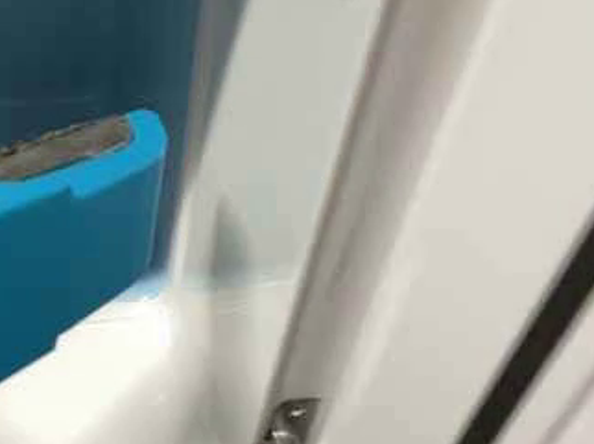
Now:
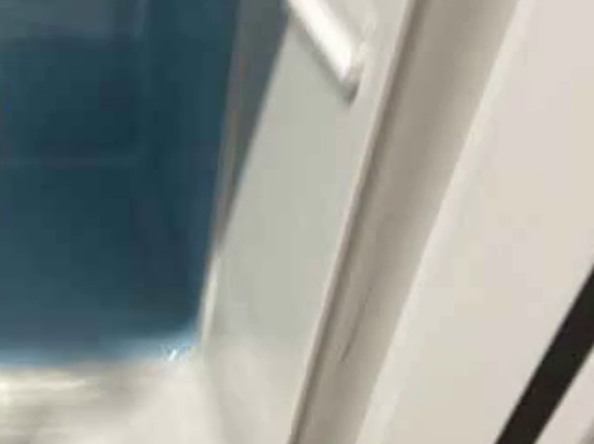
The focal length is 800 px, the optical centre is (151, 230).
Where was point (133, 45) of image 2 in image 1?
out of view
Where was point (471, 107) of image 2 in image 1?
out of view
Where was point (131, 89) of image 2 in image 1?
[91, 25]
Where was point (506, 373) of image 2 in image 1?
[518, 285]
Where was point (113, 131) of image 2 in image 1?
[72, 72]
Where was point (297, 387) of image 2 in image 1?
[282, 318]
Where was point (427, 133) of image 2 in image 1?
[436, 21]
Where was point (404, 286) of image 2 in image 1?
[403, 199]
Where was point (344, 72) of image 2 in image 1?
out of view
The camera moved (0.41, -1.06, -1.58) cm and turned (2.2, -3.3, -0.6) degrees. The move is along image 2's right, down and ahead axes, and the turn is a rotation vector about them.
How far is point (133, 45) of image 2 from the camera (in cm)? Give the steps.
In image 1: out of view, so can't triangulate
Estimated depth ≈ 36.3 cm
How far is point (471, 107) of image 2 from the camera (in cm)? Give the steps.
In image 1: out of view, so can't triangulate
Estimated depth ≈ 13.6 cm
